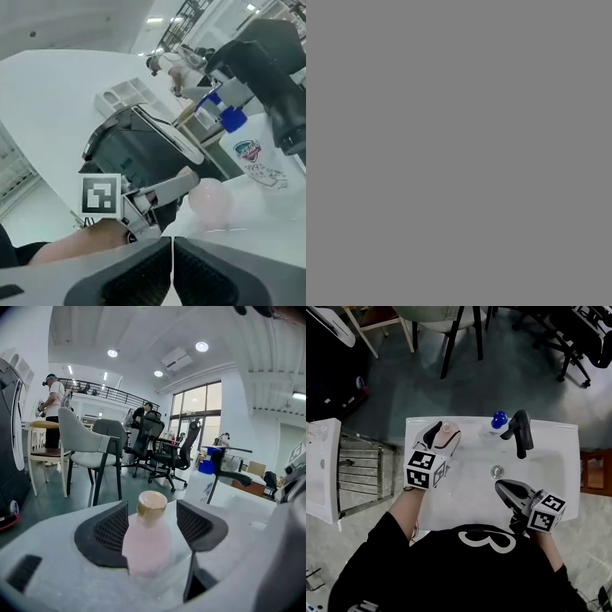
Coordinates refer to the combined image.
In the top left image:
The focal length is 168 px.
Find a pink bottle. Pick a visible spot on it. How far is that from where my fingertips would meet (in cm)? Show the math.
Where the fingertips would meet: pixel (162, 234), depth ≈ 10.7 cm
Pink bottle: pixel (211, 202), depth ≈ 28.7 cm
Forward = object depth - fingertip depth = 28.7 - 10.7 = 18.0 cm
Right of the fingertips ≈ 7.5 cm
Down from the fingertips ≈ 3.0 cm
Distance = sqrt(forward^2 + right^2 + down^2) = sqrt(18.0^2 + 7.5^2 + 3.0^2) = 19.7 cm
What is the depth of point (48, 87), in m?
2.062
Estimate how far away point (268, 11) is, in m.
4.077
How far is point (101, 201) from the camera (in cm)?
22.5
